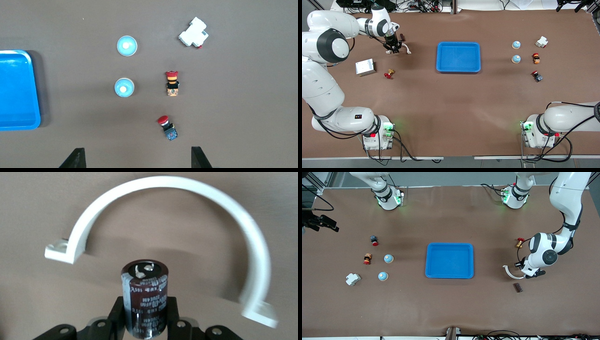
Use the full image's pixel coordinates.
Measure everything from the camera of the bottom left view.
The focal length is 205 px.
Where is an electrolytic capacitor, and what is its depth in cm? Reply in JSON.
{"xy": [145, 298], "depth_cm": 12.4}
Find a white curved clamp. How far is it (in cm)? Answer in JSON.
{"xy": [170, 182], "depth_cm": 13.9}
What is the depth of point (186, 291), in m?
0.194
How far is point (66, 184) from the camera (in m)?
0.170
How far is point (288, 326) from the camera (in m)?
0.196
